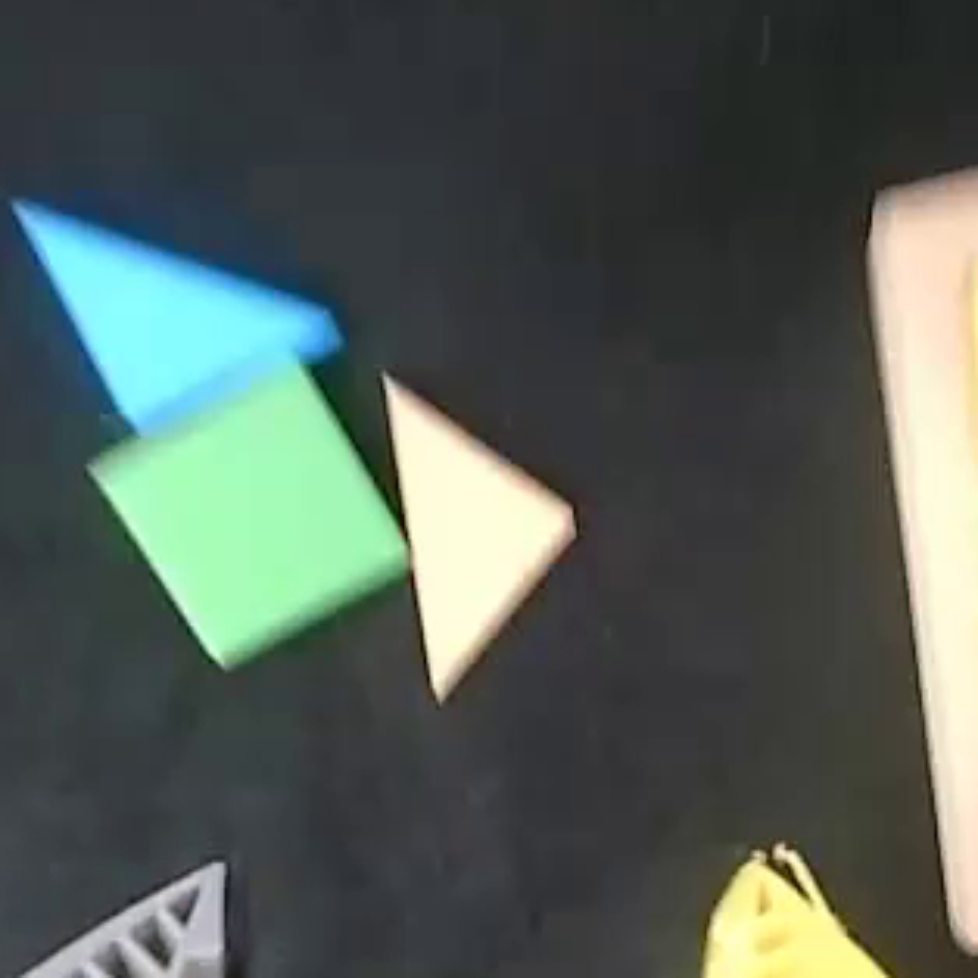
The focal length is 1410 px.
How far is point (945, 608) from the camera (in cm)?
21.2
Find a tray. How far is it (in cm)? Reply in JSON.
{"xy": [926, 590], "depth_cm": 21.1}
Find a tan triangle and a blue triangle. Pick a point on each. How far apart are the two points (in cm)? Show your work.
Tan triangle: at (471, 543), depth ≈ 21.0 cm
Blue triangle: at (169, 303), depth ≈ 19.6 cm
Offset in the image plane ≈ 5.4 cm
Depth offset = 21.0 − 19.6 = 1.4 cm
Total distance = √(offset in the image plane² + depth offset²) = √(5.4² + 1.4²) = 5.6 cm
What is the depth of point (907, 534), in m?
0.212
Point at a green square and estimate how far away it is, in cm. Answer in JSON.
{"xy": [256, 512], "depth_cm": 20.4}
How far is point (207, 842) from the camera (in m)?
0.233
